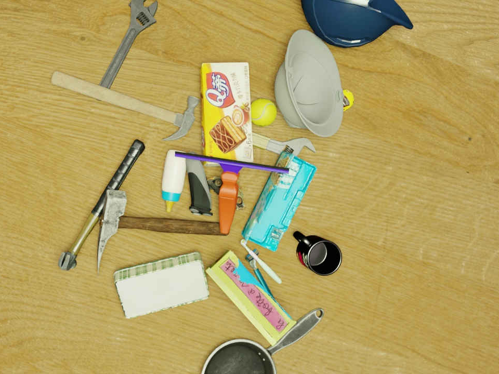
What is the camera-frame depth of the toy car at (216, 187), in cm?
112.7
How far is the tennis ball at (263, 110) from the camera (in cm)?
112.1
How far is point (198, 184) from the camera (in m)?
1.072
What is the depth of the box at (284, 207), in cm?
109.5
